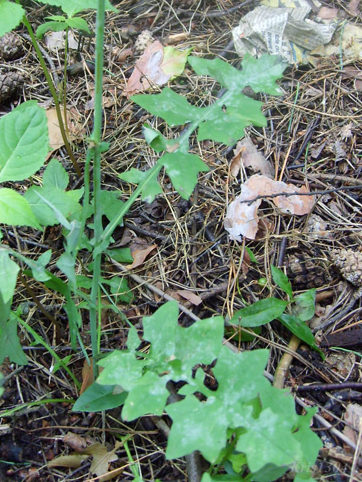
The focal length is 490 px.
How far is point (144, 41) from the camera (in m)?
0.573
